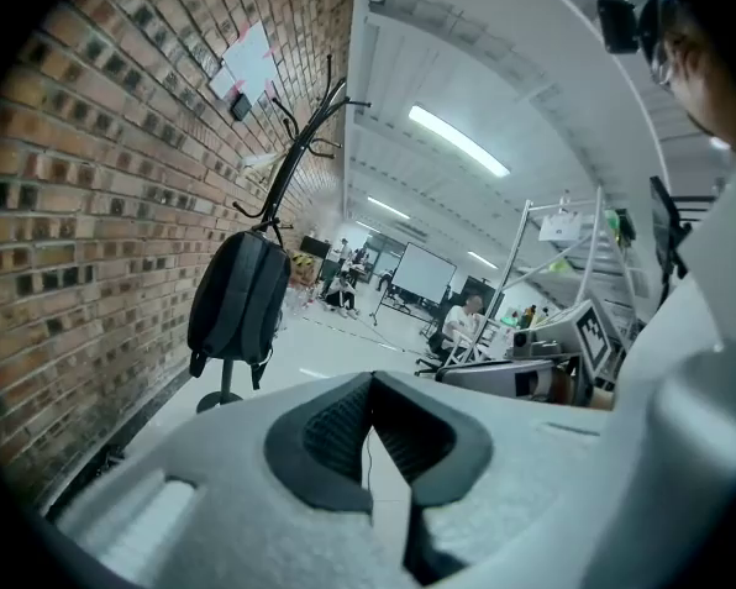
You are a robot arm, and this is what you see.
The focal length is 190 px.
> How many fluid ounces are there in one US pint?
16 fluid ounces
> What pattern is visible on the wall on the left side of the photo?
The wall has a brick pattern in mixed tan, brown and dark tones.
> Guess how far the surface at (508,199) is from the lens. No need to be exact.
2.3 metres
> how far is it the backpack seen at (236,300) to the rack seen at (293,157)
No need to be exact.
0.6 metres
> What's the distance from my viewpoint to the rack seen at (293,157)? No need to be exact.
0.6 metres
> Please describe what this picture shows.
The picture shows a wide-angle view past a gripper with dark jaws into a bright indoor workspace, with a dark backpack hanging from a black coat stand and several people in the room.
> Who's closer to the camera, the surface at (363,124) or the backpack seen at (236,300)?
the backpack seen at (236,300)
